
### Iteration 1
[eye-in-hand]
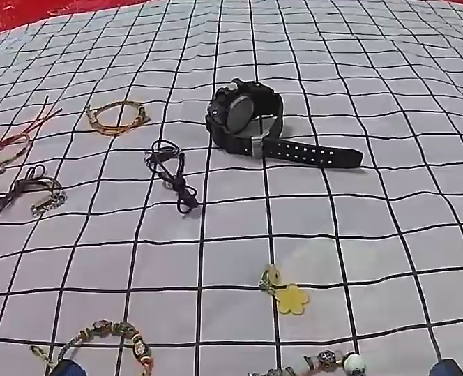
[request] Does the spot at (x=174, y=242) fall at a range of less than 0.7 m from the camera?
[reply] Yes.
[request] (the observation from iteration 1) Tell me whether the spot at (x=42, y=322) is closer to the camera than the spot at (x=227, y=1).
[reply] Yes.

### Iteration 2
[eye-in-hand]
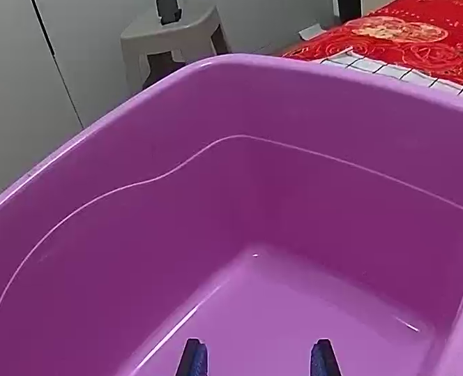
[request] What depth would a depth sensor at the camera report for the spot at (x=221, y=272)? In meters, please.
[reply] Roughly 0.388 m.
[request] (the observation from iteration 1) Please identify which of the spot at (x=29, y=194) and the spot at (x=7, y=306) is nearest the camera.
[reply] The spot at (x=7, y=306).
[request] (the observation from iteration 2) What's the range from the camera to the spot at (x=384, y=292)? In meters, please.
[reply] Roughly 0.324 m.
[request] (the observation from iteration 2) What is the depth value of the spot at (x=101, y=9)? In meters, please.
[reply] Roughly 1.420 m.
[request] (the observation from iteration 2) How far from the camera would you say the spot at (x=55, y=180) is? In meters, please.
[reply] Roughly 0.254 m.
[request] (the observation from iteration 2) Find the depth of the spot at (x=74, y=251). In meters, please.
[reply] Roughly 0.273 m.
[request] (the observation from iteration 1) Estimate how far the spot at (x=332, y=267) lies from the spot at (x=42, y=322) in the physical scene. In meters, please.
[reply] Roughly 0.195 m.
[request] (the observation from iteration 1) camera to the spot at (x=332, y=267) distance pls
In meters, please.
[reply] Roughly 0.272 m.
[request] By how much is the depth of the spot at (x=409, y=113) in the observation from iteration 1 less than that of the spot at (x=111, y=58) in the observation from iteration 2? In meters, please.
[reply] 1.134 m.
